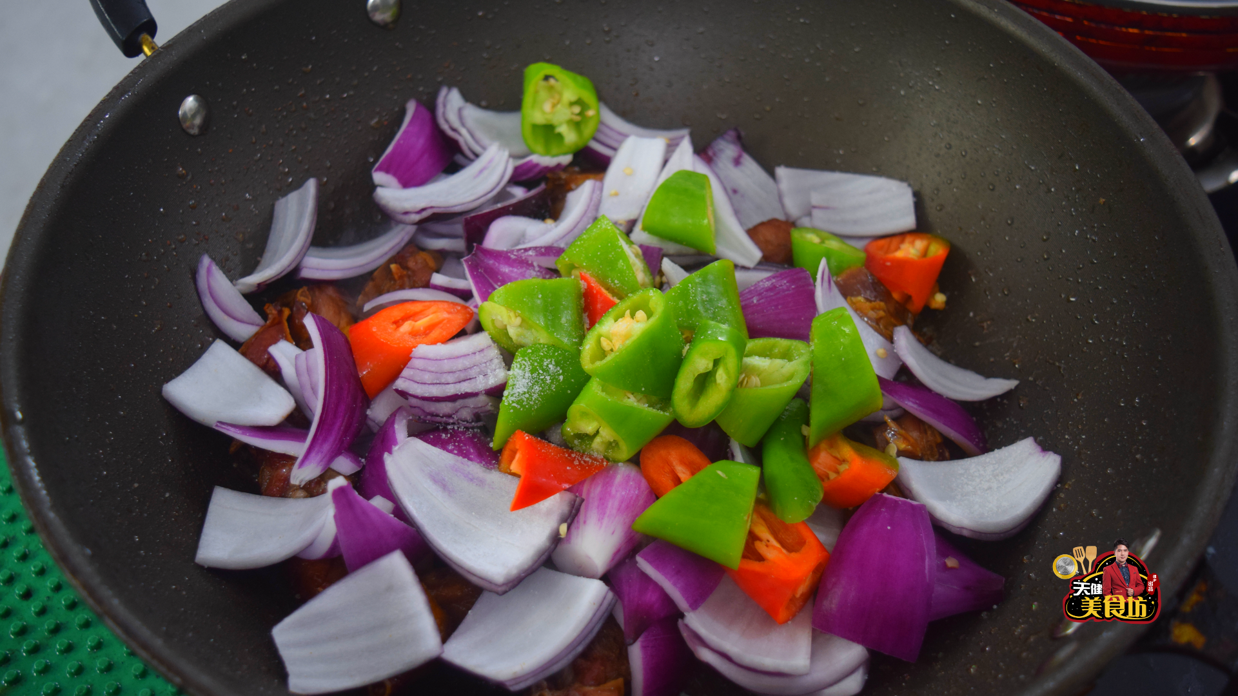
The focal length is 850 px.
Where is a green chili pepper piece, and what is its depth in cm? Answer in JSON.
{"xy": [839, 376], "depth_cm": 19.4}
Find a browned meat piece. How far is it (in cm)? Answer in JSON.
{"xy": [402, 272], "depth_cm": 24.9}
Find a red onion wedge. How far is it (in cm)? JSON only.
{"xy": [476, 514], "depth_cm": 19.5}
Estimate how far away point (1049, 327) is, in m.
0.223
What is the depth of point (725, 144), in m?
0.276
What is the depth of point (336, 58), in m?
0.247
